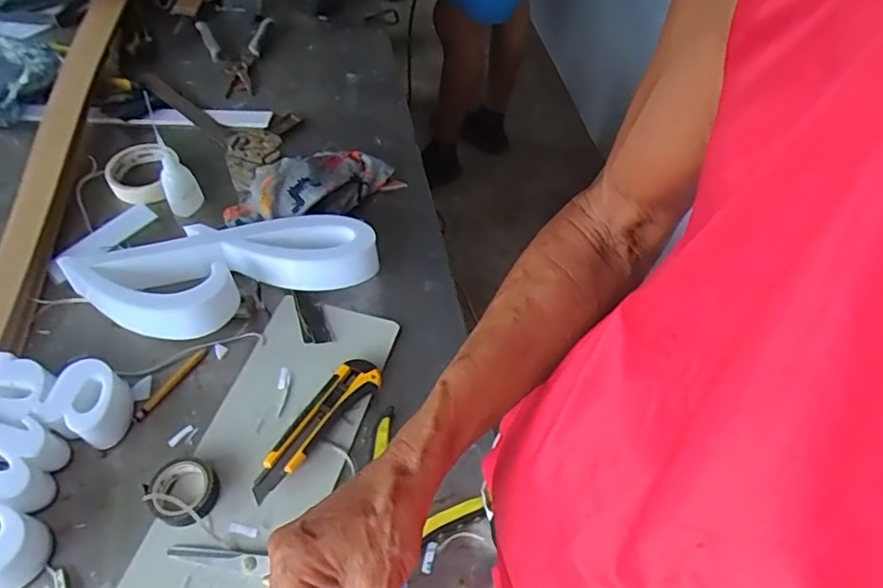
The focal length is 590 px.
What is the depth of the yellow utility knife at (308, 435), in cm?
55.8
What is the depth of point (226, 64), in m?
0.918
